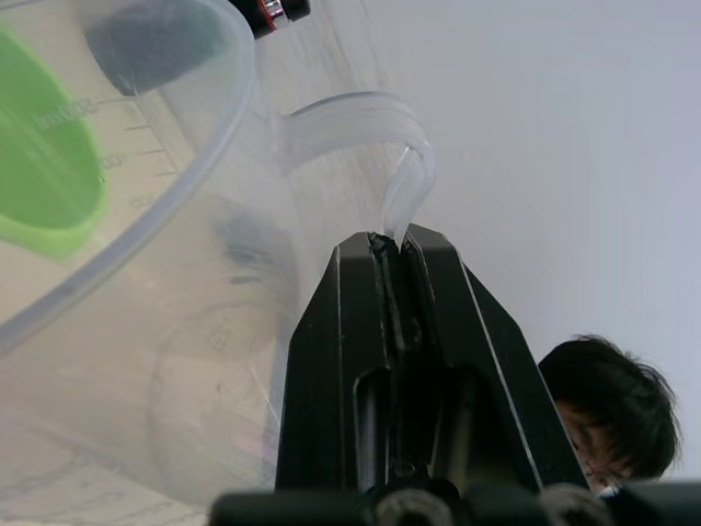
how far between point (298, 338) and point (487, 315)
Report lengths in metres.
0.028 metres.
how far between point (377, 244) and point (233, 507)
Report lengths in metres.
0.046 metres.
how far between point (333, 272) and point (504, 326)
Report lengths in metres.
0.027 metres.
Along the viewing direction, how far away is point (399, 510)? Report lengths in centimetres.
5.1 centimetres.
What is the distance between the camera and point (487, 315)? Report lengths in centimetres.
6.3 centimetres.
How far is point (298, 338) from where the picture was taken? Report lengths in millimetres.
62 millimetres.
